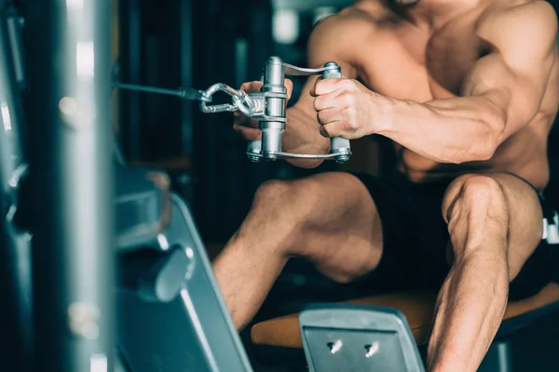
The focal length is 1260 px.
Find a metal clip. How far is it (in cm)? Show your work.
Position in the image: (236, 98)
Edges: (204, 97), (255, 104)
Size in the image = sqrt((255 - 204)**2 + (104 - 97)**2) = 51 px
Physical size ~ 7.4 cm
Distance = focal length * physical size / size in the image = 1260 * 7.4 / 51 = 182.8 cm
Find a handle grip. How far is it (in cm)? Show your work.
Position in the image: (337, 141)
Edges: (331, 62), (341, 163)
Size in the image = sqrt((341 - 331)**2 + (163 - 62)**2) = 101 px
Physical size ~ 16.2 cm
Distance = focal length * physical size / size in the image = 1260 * 16.2 / 101 = 202.1 cm
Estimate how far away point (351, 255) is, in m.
2.605
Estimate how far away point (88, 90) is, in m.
1.450
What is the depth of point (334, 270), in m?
2.621
